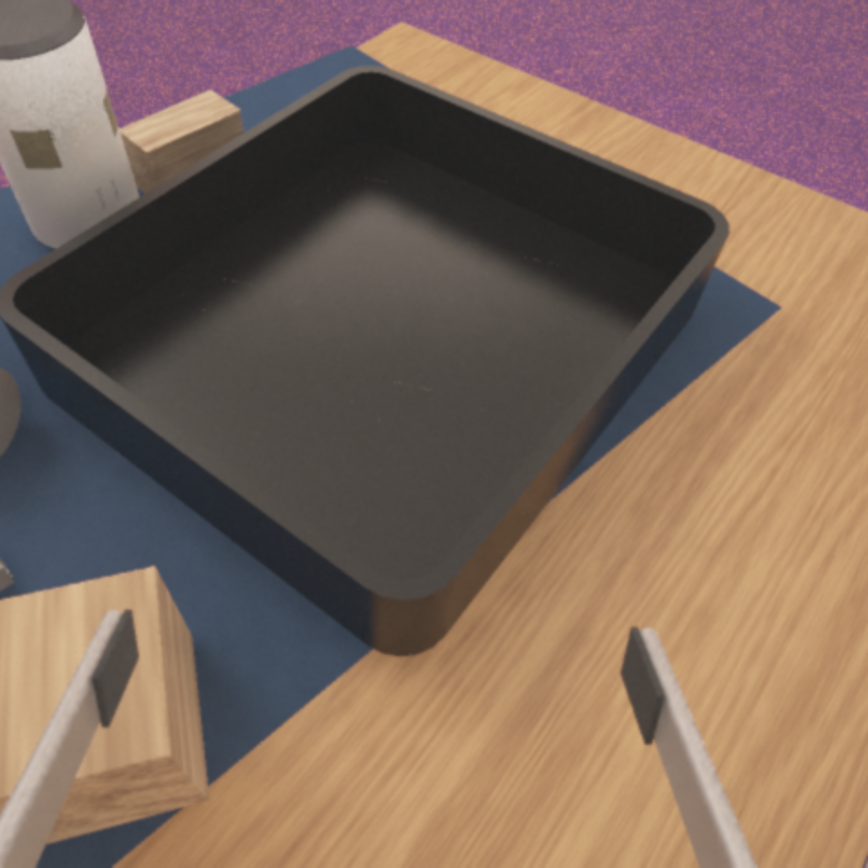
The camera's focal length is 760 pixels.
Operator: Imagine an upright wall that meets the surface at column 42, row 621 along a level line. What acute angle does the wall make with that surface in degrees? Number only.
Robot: 90
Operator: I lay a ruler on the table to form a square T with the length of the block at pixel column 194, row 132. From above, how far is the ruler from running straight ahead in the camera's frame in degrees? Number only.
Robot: 45
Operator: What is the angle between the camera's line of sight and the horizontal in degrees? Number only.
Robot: 53
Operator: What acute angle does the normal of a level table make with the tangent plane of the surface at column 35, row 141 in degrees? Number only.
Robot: 0
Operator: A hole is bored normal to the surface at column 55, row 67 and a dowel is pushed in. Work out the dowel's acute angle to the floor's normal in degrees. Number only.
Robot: 90
